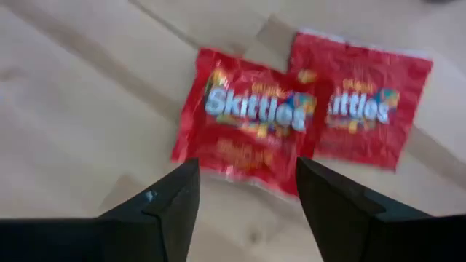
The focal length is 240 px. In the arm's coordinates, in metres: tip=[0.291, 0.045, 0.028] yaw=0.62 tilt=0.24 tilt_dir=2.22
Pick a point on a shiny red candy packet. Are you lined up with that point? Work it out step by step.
Shiny red candy packet: at (253, 113)
Spot straight below the gripper: (249, 154)
Error right in the picture ~ 0.002 m
Error up in the picture ~ 0.025 m
Picture right, in the arm's axes = (cos(yaw), sin(yaw)) = (cos(0.62), sin(0.62)) = (0.814, 0.581)
Picture up, in the arm's axes = (-sin(yaw), cos(yaw)) = (-0.581, 0.814)
Move = error right * picture right + error up * picture up = 0.002 * (0.814, 0.581) + 0.025 * (-0.581, 0.814) = (-0.013, 0.022) m
New position = tip + move = (0.291, 0.045) + (-0.013, 0.022) = (0.278, 0.067) m
Distance to move = sqrt((-0.013)**2 + 0.022**2) = 0.026 m
Lined up (within 0.02 m)? 0.026 >= 0.02, so no
